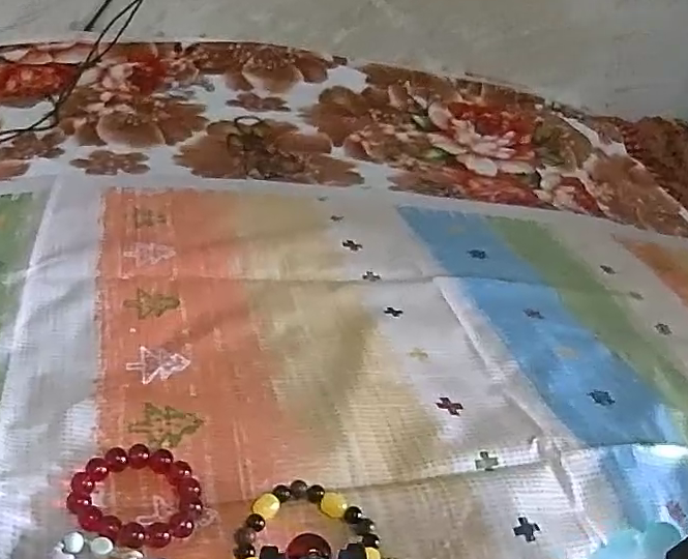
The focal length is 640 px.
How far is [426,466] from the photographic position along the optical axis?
14.69 inches

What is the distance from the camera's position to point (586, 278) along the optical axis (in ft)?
2.245

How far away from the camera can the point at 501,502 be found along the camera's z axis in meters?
0.353

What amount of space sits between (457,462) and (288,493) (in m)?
0.114

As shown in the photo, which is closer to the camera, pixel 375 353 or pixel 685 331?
pixel 375 353

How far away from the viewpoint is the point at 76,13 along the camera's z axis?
872 mm

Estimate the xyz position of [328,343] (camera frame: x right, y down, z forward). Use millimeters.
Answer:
(-11, 47, 470)

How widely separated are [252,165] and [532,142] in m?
0.473

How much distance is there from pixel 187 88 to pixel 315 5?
26.0cm

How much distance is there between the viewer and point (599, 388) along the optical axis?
490mm

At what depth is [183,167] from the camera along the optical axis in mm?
723

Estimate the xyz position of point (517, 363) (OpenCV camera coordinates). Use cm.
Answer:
(14.0, 6.4, 49.5)

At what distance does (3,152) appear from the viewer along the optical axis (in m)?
0.679

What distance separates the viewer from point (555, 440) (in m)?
0.410

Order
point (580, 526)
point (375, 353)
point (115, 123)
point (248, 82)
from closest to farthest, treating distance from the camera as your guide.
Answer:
point (580, 526)
point (375, 353)
point (115, 123)
point (248, 82)

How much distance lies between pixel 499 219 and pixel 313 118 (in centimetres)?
30.2

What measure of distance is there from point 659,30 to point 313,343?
110.5 cm

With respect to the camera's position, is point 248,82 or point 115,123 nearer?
point 115,123

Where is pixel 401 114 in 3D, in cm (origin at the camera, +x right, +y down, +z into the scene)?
(8.8, -25.4, 94.9)

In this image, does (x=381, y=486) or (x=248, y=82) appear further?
(x=248, y=82)

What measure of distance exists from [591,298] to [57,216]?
1.776ft

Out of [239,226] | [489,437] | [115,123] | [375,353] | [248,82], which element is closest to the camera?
[489,437]

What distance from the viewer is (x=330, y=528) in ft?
1.051
